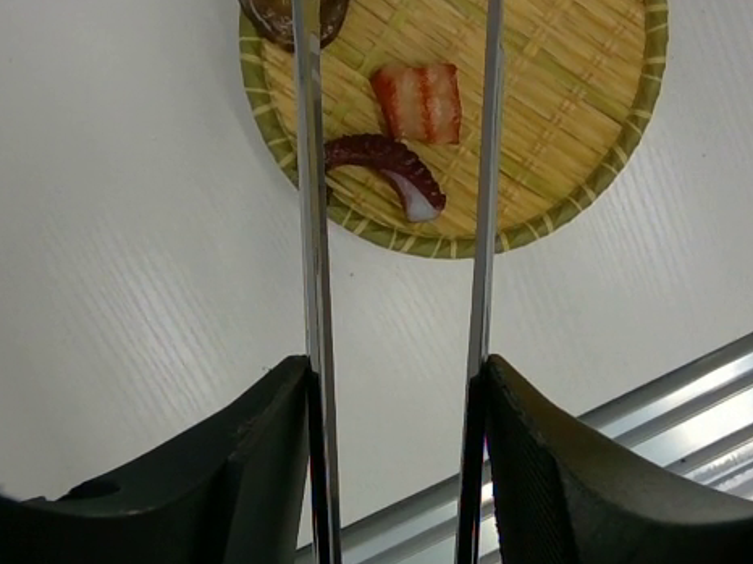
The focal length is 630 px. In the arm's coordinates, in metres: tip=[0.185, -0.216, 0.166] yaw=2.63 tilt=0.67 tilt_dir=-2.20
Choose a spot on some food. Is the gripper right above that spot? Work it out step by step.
Food: pixel (419, 97)
Where the gripper would land: (366, 262)
Error right in the image ≈ 0.022 m
Error up in the image ≈ 0.073 m
Image right, in the arm's axes = (cos(yaw), sin(yaw)) = (cos(2.63), sin(2.63)) = (-0.872, 0.490)
Image up, in the arm's axes = (-sin(yaw), cos(yaw)) = (-0.490, -0.872)
Move = error right × image right + error up × image up = 0.022 × (-0.872, 0.490) + 0.073 × (-0.490, -0.872) = (-0.055, -0.053) m
Goal = tip + move = (0.185, -0.216) + (-0.055, -0.053) = (0.130, -0.269) m
Length of the move = √((-0.055)² + (-0.053)²) = 0.076 m
Lined up (within 0.02 m)? 0.076 ≥ 0.02, so no
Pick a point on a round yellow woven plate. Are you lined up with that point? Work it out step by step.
Round yellow woven plate: pixel (587, 8)
Where the gripper would land: (366, 262)
Error right in the image ≈ 0.094 m
Error up in the image ≈ 0.110 m
Image right, in the arm's axes = (cos(yaw), sin(yaw)) = (cos(2.63), sin(2.63)) = (-0.872, 0.490)
Image up, in the arm's axes = (-sin(yaw), cos(yaw)) = (-0.490, -0.872)
Move = error right × image right + error up × image up = 0.094 × (-0.872, 0.490) + 0.110 × (-0.490, -0.872) = (-0.136, -0.050) m
Goal = tip + move = (0.185, -0.216) + (-0.136, -0.050) = (0.049, -0.266) m
Length of the move = √((-0.136)² + (-0.050)²) = 0.145 m
Lined up (within 0.02 m)? 0.145 ≥ 0.02, so no
